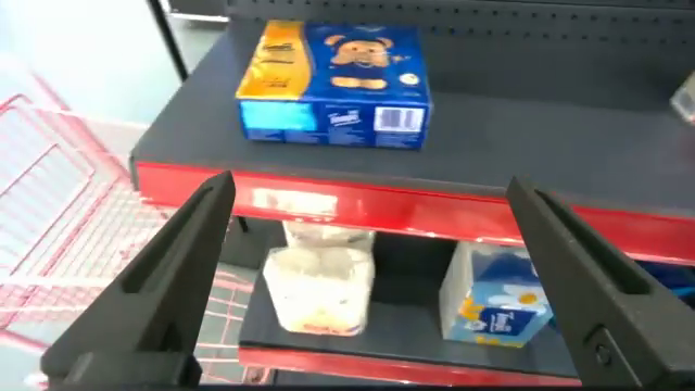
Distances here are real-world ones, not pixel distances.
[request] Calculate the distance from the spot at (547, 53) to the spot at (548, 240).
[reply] About 45.6 cm
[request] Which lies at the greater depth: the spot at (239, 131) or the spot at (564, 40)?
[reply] The spot at (564, 40)
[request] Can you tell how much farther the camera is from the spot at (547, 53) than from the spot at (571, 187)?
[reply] About 15.8 cm
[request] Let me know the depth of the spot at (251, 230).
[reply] About 136.4 cm
